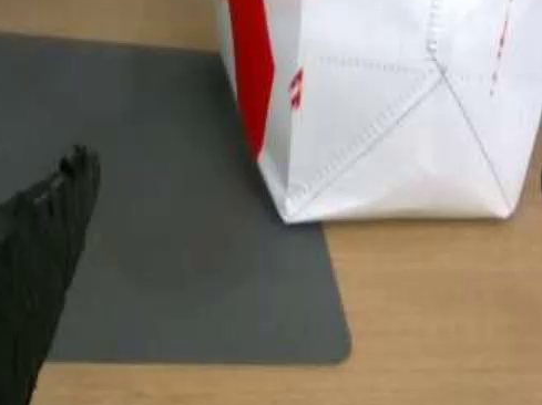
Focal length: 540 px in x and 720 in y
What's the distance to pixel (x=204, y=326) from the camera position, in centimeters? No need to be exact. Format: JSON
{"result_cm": 34}
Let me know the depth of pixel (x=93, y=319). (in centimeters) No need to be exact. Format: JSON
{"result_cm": 33}
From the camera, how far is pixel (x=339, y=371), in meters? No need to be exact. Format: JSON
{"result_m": 0.33}
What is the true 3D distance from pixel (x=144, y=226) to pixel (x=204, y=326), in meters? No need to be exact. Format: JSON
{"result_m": 0.09}
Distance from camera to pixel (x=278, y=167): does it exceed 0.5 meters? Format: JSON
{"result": false}
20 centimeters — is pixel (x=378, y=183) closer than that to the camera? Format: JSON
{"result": false}
